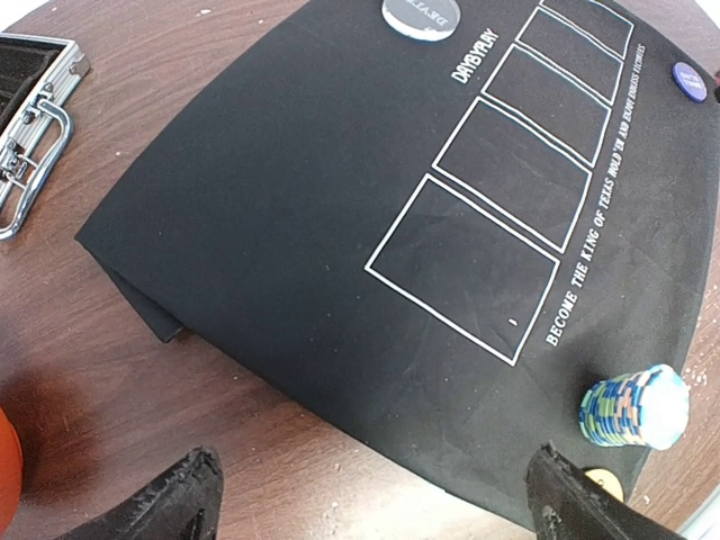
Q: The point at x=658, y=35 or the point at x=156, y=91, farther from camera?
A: the point at x=658, y=35
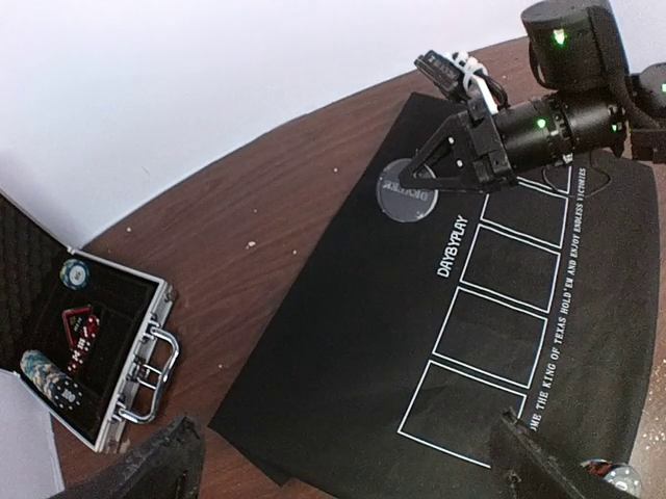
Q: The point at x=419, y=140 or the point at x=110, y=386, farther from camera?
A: the point at x=419, y=140
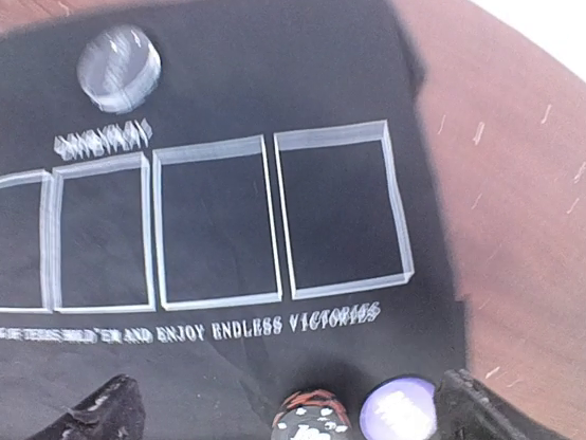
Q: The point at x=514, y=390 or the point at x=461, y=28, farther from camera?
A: the point at x=461, y=28
